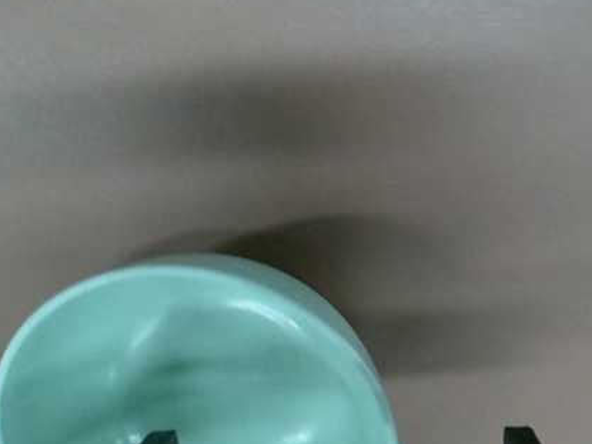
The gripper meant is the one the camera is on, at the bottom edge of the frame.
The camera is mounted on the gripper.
1. Which way should I jog the tool to line it up with the green bowl @ [214, 349], left or right?
left
2. How much reach is still needed along the approach axis to get level with the green bowl @ [214, 349]?
6.4 cm
3. How much up or down, in gripper terms, separates the jaws' aim from the green bowl @ [214, 349]?
0.7 cm up
